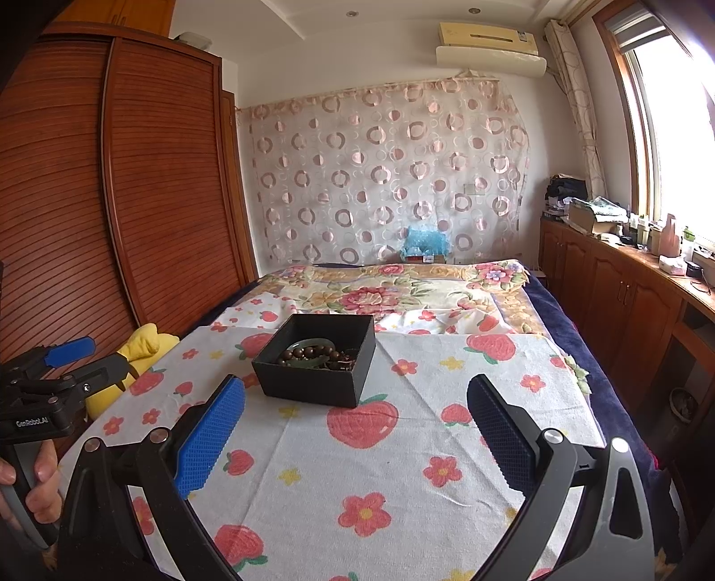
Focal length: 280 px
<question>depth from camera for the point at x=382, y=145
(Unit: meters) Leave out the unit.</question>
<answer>1.852</answer>
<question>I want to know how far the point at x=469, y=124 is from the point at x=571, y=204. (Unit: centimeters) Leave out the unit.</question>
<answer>93.9</answer>
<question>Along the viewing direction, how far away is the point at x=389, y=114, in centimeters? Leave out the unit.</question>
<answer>172.8</answer>
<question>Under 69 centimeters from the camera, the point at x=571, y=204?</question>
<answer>no</answer>
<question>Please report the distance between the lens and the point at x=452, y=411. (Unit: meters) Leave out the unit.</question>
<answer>0.278</answer>
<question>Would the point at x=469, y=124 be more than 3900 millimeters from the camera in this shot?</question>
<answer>no</answer>
